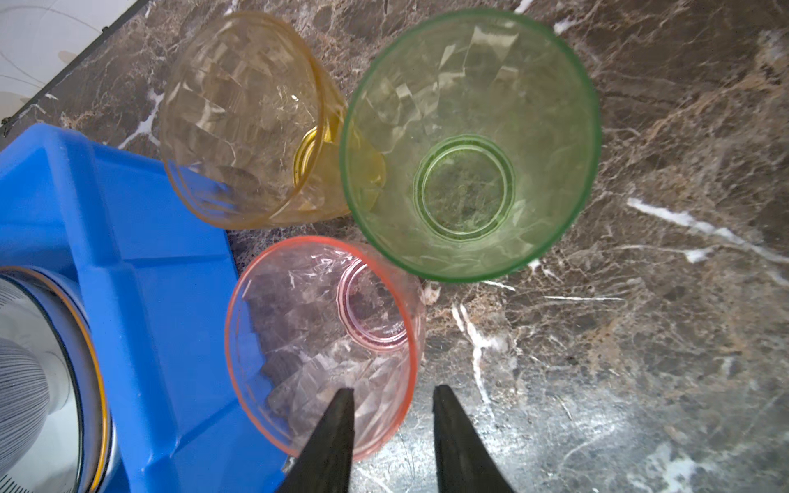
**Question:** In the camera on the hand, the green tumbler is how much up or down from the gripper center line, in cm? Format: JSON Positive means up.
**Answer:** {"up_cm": 6.0}

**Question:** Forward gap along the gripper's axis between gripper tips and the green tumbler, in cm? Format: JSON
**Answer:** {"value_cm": 12.2}

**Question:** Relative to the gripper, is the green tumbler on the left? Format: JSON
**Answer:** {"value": false}

